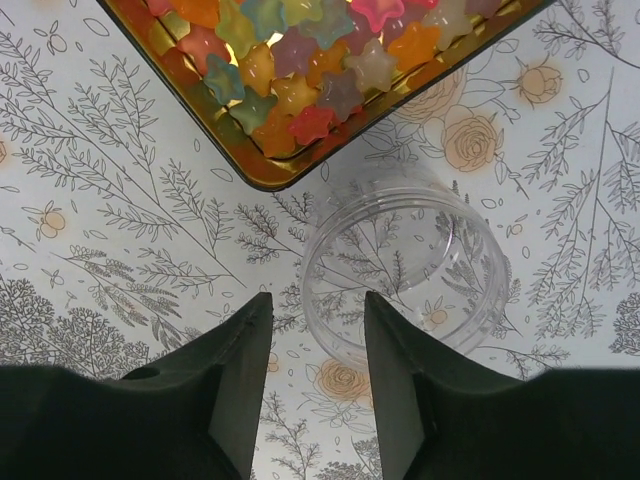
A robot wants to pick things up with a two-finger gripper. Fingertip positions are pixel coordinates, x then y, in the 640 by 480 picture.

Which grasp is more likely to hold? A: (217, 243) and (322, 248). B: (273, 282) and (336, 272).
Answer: B

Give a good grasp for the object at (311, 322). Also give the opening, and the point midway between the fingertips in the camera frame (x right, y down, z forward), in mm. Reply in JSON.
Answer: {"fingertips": [[285, 310], [334, 301]], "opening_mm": 28, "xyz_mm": [-6, 35, 225]}

